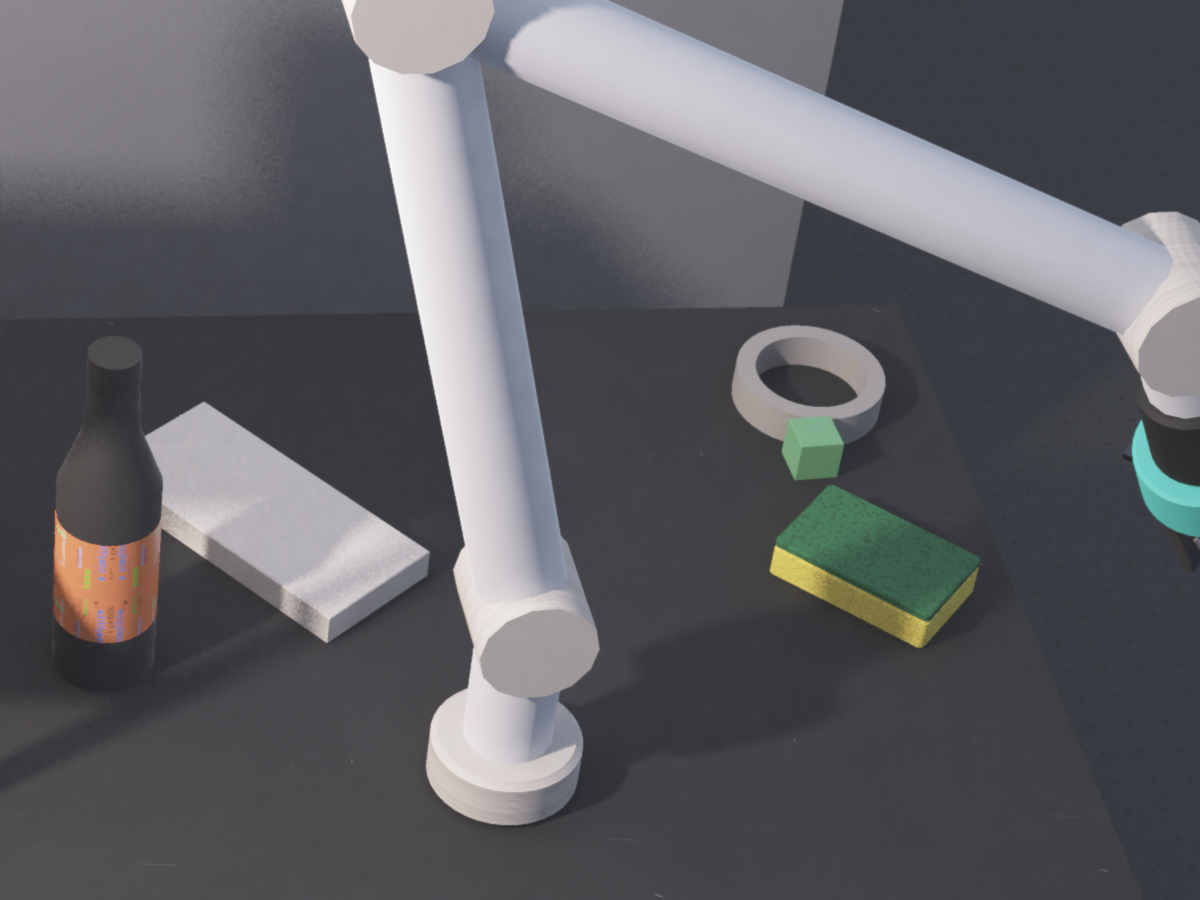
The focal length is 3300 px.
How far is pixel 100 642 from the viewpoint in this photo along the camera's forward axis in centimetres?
191.6

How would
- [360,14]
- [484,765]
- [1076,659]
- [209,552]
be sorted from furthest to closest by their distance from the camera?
[1076,659]
[209,552]
[484,765]
[360,14]

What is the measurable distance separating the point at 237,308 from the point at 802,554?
0.664 meters

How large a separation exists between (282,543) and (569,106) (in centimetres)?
59.3

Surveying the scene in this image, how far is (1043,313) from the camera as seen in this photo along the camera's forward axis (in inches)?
133.55

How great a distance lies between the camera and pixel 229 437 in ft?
6.897

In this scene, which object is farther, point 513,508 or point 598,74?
point 513,508

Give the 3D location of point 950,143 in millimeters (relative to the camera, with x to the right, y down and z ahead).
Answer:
(384, -336, 3616)

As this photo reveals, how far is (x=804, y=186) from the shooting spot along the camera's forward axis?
5.369 ft

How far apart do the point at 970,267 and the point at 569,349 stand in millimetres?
601

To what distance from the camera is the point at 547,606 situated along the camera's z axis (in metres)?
1.801

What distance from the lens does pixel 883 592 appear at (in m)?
2.052

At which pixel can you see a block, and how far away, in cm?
[812,448], 215.7 cm

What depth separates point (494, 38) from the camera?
1556 mm

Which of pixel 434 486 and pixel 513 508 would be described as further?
pixel 434 486

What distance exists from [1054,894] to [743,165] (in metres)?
0.525

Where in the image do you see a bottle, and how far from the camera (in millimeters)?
(107, 532), 1862 millimeters

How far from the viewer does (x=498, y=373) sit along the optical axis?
1.698 metres

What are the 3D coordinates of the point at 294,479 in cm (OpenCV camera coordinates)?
(-19.2, 1.9, 207.8)
